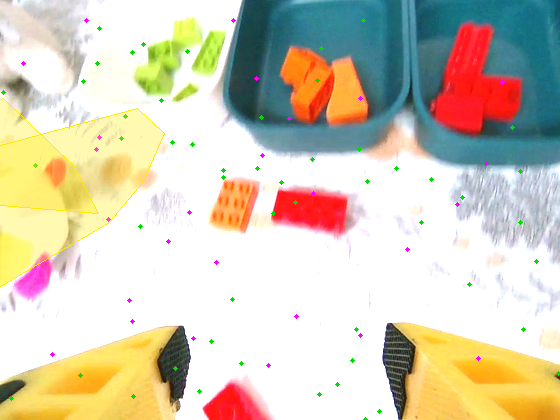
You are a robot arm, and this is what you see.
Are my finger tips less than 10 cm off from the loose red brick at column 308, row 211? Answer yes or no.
No
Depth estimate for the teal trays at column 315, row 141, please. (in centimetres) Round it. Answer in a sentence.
I'd estimate 31 cm.
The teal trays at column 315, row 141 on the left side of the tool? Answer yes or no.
No
